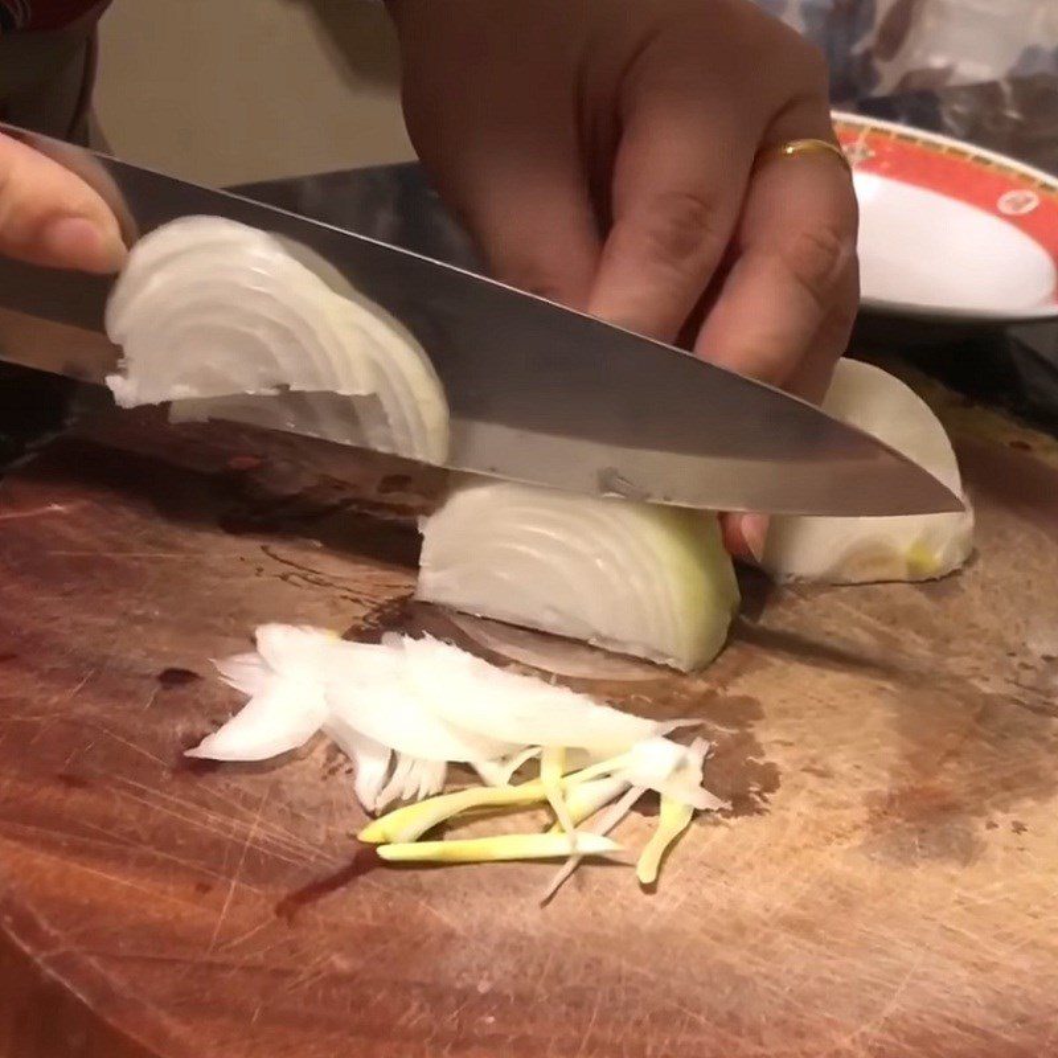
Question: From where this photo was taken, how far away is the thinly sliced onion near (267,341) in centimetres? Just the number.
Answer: 42.2

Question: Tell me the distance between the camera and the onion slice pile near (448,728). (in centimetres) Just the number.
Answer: 40.5

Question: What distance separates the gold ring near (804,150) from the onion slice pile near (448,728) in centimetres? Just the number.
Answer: 15.7

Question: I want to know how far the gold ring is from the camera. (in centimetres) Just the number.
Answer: 46.1

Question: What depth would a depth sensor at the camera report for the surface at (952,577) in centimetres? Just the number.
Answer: 46.4

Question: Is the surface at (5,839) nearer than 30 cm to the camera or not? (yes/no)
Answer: no

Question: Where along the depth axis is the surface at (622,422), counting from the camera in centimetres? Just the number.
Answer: 42.5

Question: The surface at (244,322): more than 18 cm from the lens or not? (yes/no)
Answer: yes

